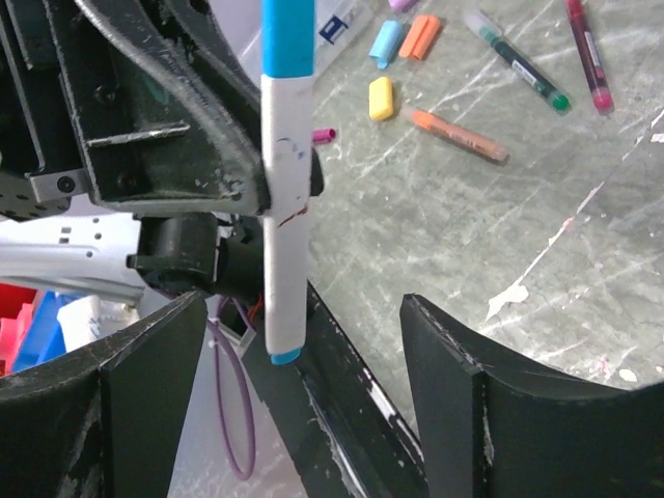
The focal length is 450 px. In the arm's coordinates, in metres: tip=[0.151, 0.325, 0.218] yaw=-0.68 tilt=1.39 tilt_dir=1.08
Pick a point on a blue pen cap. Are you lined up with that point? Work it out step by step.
Blue pen cap: pixel (391, 35)
Going straight down, the gripper lands at: (557, 372)
Gap right in the picture: about -0.078 m
Gap up in the picture: about 0.338 m
Picture right, in the arm's axes = (cos(yaw), sin(yaw)) = (cos(-0.68), sin(-0.68)) = (0.778, -0.629)
Picture up, in the arm's axes = (-sin(yaw), cos(yaw)) = (0.629, 0.778)
Move = gap right * picture right + gap up * picture up = -0.078 * (0.778, -0.629) + 0.338 * (0.629, 0.778) = (0.152, 0.312) m
Goal = tip + move = (0.151, 0.325) + (0.152, 0.312) = (0.303, 0.637) m
Distance to move = sqrt(0.152^2 + 0.312^2) = 0.347 m
Lined up (within 0.02 m)? 0.347 >= 0.02, so no
